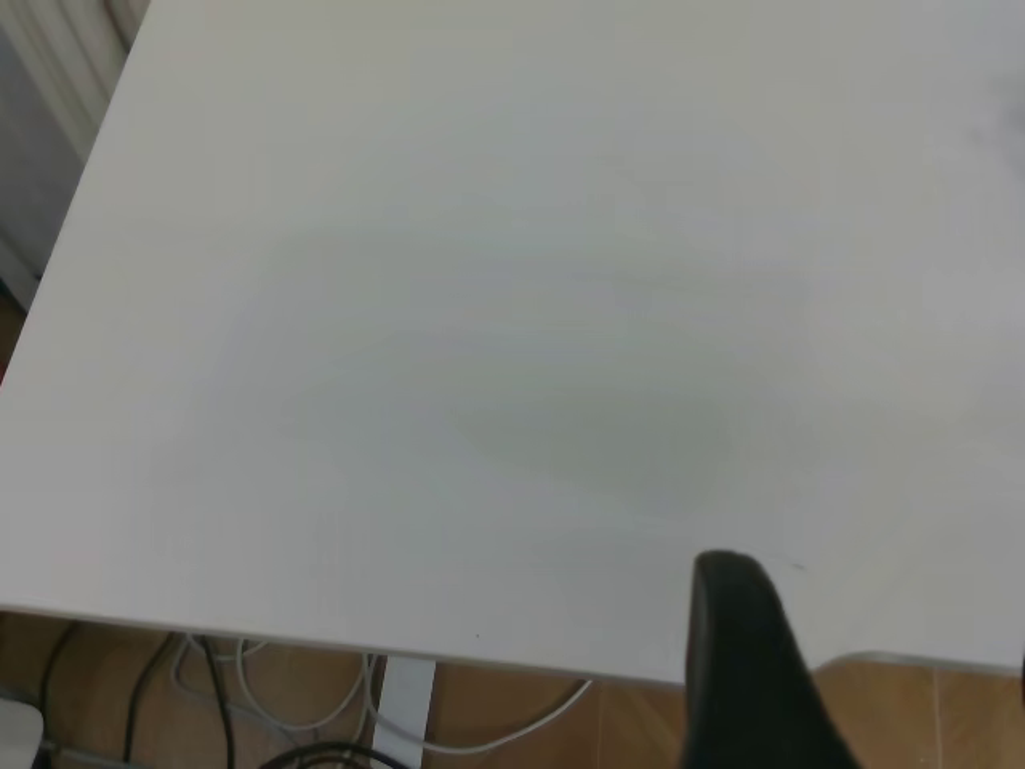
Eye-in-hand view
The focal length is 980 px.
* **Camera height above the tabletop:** 47 centimeters
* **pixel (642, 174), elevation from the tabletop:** 0 centimeters
